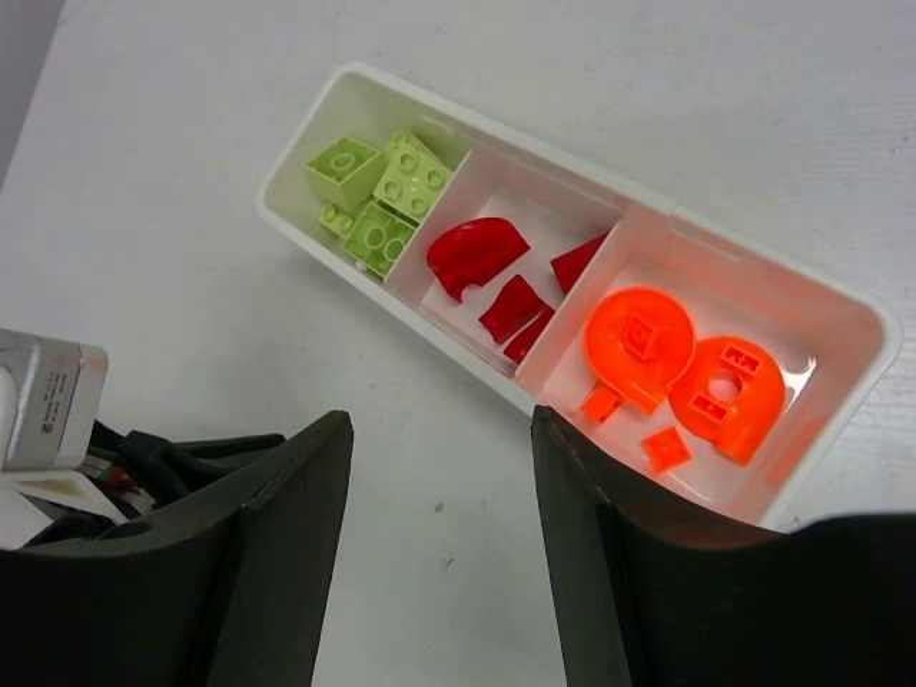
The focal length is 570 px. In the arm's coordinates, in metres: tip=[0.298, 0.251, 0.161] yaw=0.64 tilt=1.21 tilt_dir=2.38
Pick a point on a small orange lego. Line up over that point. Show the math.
Small orange lego: at (666, 450)
Spot straight below the gripper: (570, 465)
Gap right in the image: about 0.044 m
Gap up in the image: about 0.004 m
Image right, in the arm's axes = (cos(yaw), sin(yaw)) = (cos(0.64), sin(0.64)) = (0.802, 0.597)
Image up, in the arm's axes = (-sin(yaw), cos(yaw)) = (-0.597, 0.802)
Move = gap right * image right + gap up * image up = 0.044 * (0.802, 0.597) + 0.004 * (-0.597, 0.802) = (0.033, 0.029) m
Goal = tip + move = (0.298, 0.251) + (0.033, 0.029) = (0.331, 0.280) m
Distance to move = sqrt(0.033^2 + 0.029^2) = 0.044 m
Already lined up (within 0.02 m)? 0.044 >= 0.02, so no
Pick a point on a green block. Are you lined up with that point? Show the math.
Green block: at (345, 175)
Spot straight below the gripper: (570, 465)
Gap right in the image: about -0.101 m
Gap up in the image: about 0.155 m
Image right, in the arm's axes = (cos(yaw), sin(yaw)) = (cos(0.64), sin(0.64)) = (0.802, 0.597)
Image up, in the arm's axes = (-sin(yaw), cos(yaw)) = (-0.597, 0.802)
Move = gap right * image right + gap up * image up = -0.101 * (0.802, 0.597) + 0.155 * (-0.597, 0.802) = (-0.174, 0.064) m
Goal = tip + move = (0.298, 0.251) + (-0.174, 0.064) = (0.124, 0.315) m
Distance to move = sqrt((-0.174)^2 + 0.064^2) = 0.185 m
Lined up (within 0.02 m)? 0.185 >= 0.02, so no
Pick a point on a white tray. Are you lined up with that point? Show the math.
White tray: at (832, 337)
Spot straight below the gripper: (570, 465)
Gap right in the image: about 0.111 m
Gap up in the image: about 0.041 m
Image right, in the arm's axes = (cos(yaw), sin(yaw)) = (cos(0.64), sin(0.64)) = (0.802, 0.597)
Image up, in the arm's axes = (-sin(yaw), cos(yaw)) = (-0.597, 0.802)
Move = gap right * image right + gap up * image up = 0.111 * (0.802, 0.597) + 0.041 * (-0.597, 0.802) = (0.065, 0.099) m
Goal = tip + move = (0.298, 0.251) + (0.065, 0.099) = (0.363, 0.350) m
Distance to move = sqrt(0.065^2 + 0.099^2) = 0.118 m
Lined up (within 0.02 m)? 0.118 >= 0.02, so no
